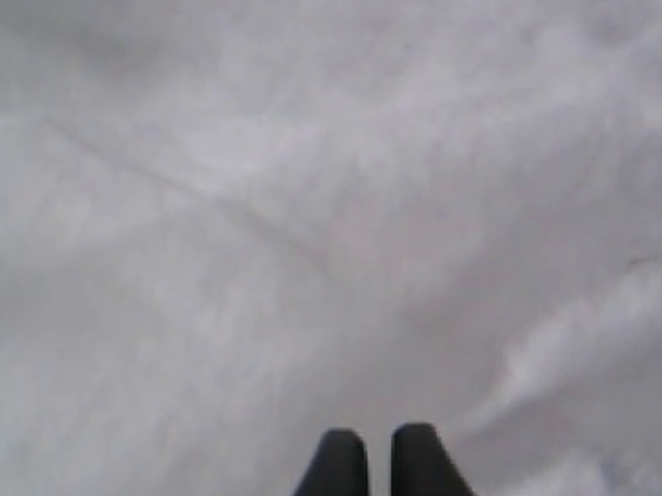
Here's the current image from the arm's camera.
distance the surface at [468, 297] and the surface at [332, 466]
A rough figure will do. -> 61 millimeters
Depth estimate for the surface at [508, 195], please. A rough figure will do. -> 152 millimeters
The surface at [603, 474] closer than 300 millimeters to the lens? Return a boolean. -> True
